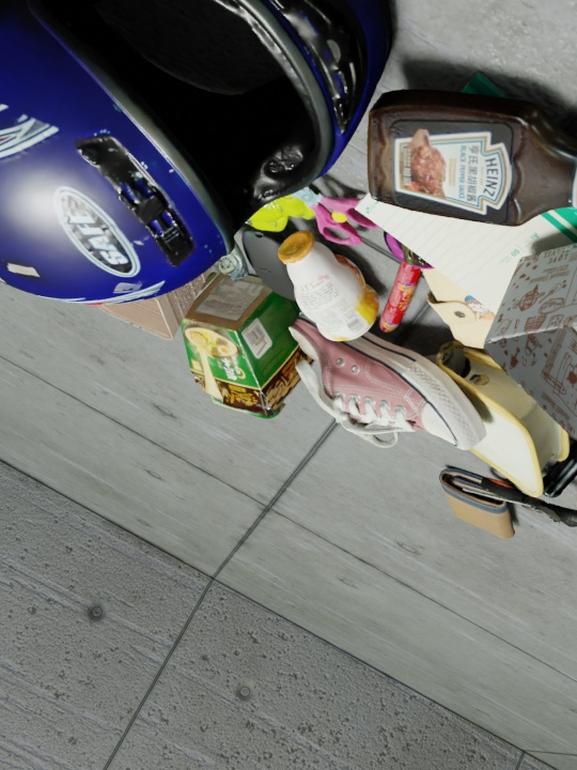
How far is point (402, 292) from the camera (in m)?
0.86
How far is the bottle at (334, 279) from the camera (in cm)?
87.2
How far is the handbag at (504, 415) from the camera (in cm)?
94.9
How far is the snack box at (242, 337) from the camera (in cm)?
100.8
